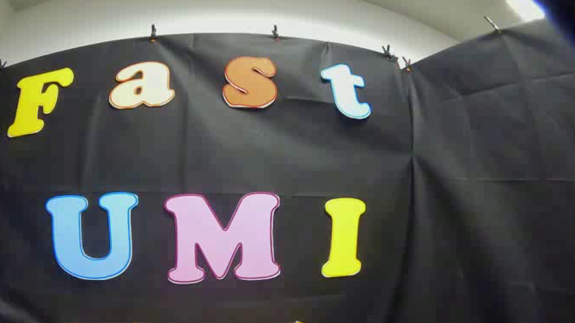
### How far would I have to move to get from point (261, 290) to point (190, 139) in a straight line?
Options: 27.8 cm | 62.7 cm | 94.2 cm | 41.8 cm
62.7 cm

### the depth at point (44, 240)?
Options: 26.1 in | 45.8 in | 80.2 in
26.1 in

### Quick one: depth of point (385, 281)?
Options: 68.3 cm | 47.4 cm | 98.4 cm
98.4 cm

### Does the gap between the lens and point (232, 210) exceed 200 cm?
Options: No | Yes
No

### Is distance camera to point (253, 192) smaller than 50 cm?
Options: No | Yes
No

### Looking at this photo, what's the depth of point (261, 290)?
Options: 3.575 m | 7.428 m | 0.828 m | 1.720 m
0.828 m

